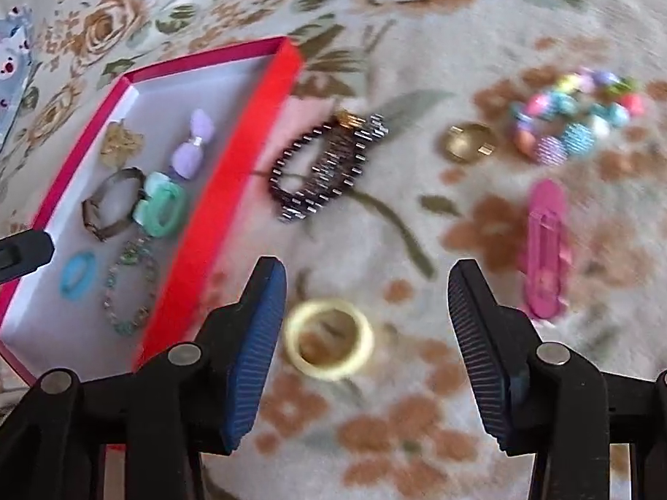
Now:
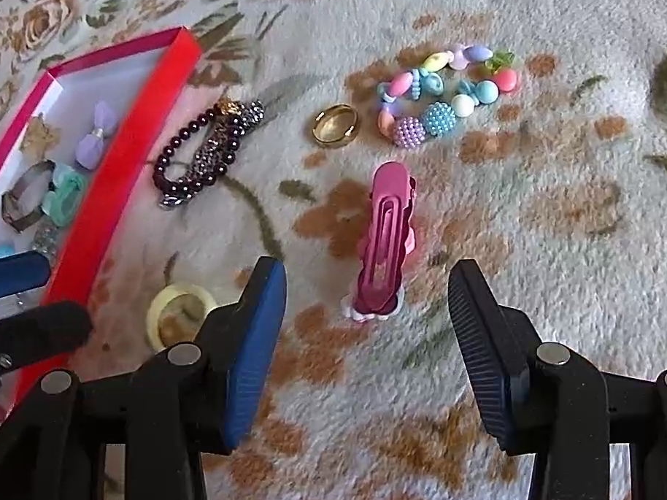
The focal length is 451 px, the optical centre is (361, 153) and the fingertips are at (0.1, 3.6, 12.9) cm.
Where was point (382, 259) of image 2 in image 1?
[546, 271]
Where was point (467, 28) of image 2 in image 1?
[588, 52]
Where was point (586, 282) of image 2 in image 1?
out of view
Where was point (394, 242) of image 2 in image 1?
[554, 255]
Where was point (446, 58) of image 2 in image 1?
[575, 80]
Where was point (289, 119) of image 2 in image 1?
[417, 134]
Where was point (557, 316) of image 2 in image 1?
out of view
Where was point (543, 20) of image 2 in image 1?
[655, 47]
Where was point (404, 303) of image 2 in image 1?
[568, 311]
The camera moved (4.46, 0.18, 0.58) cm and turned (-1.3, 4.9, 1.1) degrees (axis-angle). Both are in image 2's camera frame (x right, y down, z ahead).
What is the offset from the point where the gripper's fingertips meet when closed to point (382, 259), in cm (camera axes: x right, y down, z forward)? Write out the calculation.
Same point in image 1: (546, 271)
Lens distortion: too large to triangulate
Estimated depth ≈ 14.2 cm
Right of the camera = (x - centre x) · depth / focal length = (382 - 361) · 14.2 / 451 = 0.7 cm
Down from the camera = (y - centre y) · depth / focal length = (259 - 153) · 14.2 / 451 = 3.3 cm
From the fingertips = (right, down, depth) - fingertips = (0.7, 3.3, 14.2) - (0.1, 3.6, 12.9) = (0.6, -0.3, 1.3) cm
If I closed now, would that point be between the fingertips? maybe
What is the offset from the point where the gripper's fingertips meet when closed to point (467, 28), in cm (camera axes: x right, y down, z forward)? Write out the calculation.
Same point in image 1: (588, 52)
Lens distortion: too large to triangulate
Estimated depth ≈ 20.7 cm
Right of the camera ≈ 5.1 cm
Down from the camera ≈ -6.0 cm
From the fingertips = (right, down, depth) - fingertips = (5.1, -6.0, 20.7) - (0.1, 3.6, 12.9) = (5.0, -9.6, 7.8) cm
If I closed now, would that point be between the fingertips? no
